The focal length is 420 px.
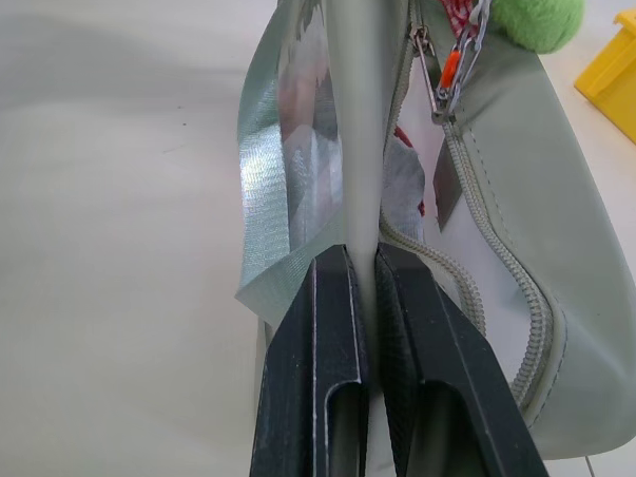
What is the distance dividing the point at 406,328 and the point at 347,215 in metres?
0.03

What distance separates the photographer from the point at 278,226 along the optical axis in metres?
0.15

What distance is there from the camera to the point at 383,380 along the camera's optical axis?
7.2 centimetres

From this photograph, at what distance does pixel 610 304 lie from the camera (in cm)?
9.5

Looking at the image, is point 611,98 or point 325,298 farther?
point 611,98

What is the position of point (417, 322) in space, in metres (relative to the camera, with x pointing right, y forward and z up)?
(0.016, 0.065, -0.013)

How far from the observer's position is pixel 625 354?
3.52 inches

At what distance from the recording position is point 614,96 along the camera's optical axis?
44.1 centimetres

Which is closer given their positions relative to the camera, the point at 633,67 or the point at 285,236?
the point at 285,236

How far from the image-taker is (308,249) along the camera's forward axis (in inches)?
5.02

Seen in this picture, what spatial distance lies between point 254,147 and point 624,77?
1.474 ft

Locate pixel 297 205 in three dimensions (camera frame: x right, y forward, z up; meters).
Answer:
(-0.007, 0.151, 0.012)

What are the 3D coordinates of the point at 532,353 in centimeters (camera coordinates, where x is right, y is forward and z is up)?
(4.4, 8.6, -2.4)

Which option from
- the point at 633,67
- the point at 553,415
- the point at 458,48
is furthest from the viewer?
the point at 633,67

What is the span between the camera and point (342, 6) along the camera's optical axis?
0.09m

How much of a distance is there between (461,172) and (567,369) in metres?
0.06

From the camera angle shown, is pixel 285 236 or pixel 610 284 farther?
pixel 285 236

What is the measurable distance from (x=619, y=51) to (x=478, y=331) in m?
0.51

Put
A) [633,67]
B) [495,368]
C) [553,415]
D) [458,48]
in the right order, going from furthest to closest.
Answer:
[633,67] → [458,48] → [553,415] → [495,368]

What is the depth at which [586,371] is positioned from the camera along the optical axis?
85mm

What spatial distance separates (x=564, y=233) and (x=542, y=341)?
3.4 centimetres

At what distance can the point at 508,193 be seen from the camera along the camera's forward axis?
4.37 inches

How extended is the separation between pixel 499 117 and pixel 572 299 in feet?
0.19
